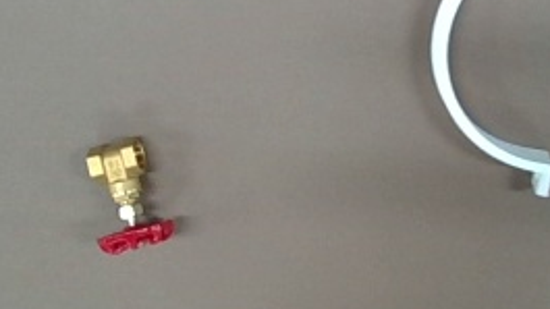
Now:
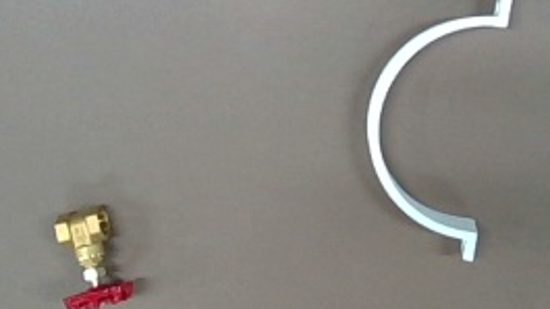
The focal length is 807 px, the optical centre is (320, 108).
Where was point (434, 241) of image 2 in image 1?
[504, 174]
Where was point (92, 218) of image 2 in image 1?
[127, 151]
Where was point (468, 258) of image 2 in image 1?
[541, 193]
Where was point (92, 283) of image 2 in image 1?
[128, 221]
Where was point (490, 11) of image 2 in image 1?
out of view
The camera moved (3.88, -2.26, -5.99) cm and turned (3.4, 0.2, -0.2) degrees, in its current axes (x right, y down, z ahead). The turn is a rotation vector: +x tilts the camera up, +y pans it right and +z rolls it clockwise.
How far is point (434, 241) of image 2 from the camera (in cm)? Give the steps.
In image 1: (504, 174)
Lens distortion: small
Without the rotation = (504, 174) rotated by (-3.4, -0.2, 0.2) degrees = (502, 223)
Shift in x = 502 - 434 = 68 px
Pixels from centre = 502 - 320 = 182 px
Depth = (focal length * move right - pixels from centre * move ahead) / shift = (807 * 3.88 - 182 * (-5.99)) / 68 = (3131.16 - (-1090.18)) / 68 = 4221.34 / 68 = 62.1 cm
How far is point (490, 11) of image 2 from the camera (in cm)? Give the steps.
In image 1: out of view, so can't triangulate
Depth by eye ~ 59.5 cm
